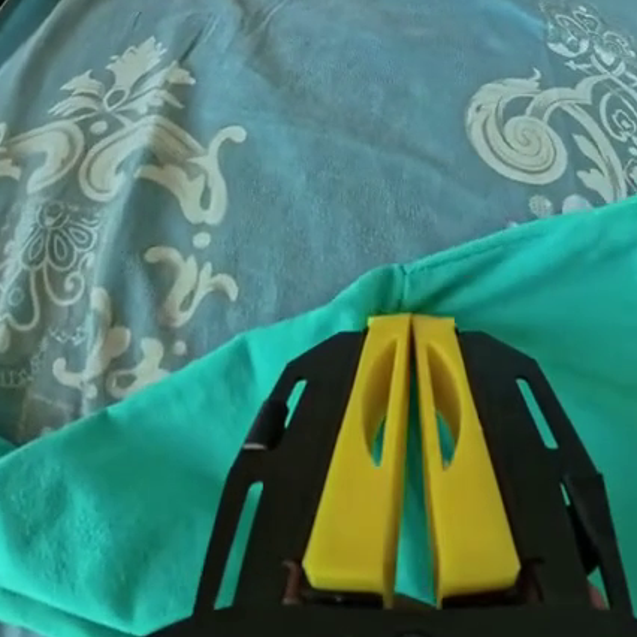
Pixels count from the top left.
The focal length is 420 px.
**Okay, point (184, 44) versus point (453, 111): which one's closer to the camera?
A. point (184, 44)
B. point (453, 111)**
B.

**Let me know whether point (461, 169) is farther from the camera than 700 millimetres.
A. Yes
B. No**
B.

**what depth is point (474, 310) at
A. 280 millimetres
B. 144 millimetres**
A.

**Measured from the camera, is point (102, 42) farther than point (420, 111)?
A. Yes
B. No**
A.

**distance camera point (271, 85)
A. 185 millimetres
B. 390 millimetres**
B.

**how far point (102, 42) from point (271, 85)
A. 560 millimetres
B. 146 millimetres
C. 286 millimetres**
C.

